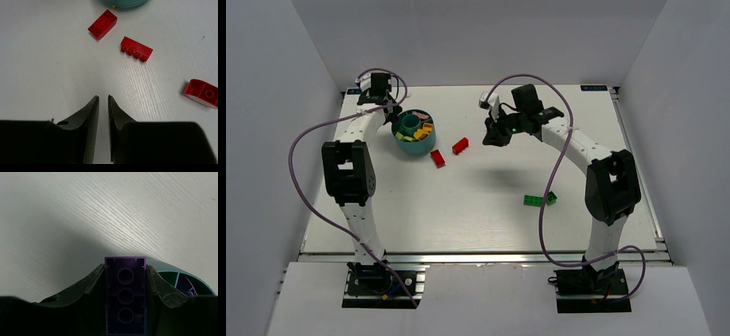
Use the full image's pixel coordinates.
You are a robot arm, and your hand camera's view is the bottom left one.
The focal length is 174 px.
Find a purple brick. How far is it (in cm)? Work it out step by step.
Location: (125, 296)
Edges: (125, 257), (125, 334)
Apparent size = 334 - 257 = 77 px
True size ~ 6.1 cm
Depth = focal length * true size / apparent size = 174 * 6.1 / 77 = 13.8 cm
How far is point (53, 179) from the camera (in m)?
0.217
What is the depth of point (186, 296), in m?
0.080
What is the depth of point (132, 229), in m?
0.248
